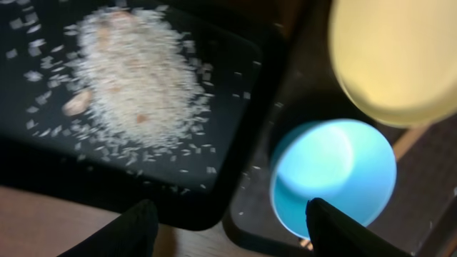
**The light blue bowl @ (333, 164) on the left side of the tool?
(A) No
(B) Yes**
(A)

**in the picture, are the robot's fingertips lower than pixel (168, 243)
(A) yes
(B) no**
(B)

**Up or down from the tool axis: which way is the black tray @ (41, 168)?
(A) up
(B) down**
(B)

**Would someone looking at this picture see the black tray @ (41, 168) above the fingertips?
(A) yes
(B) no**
(A)

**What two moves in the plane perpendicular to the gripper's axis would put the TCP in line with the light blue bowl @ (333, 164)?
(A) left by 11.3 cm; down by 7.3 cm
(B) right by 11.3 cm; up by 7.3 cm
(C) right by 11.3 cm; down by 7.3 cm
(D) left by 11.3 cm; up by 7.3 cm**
(C)

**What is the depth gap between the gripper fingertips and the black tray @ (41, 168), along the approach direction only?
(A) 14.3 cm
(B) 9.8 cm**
(B)

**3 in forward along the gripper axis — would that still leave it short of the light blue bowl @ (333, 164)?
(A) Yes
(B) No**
(A)

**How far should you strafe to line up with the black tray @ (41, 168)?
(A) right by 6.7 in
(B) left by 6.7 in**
(B)

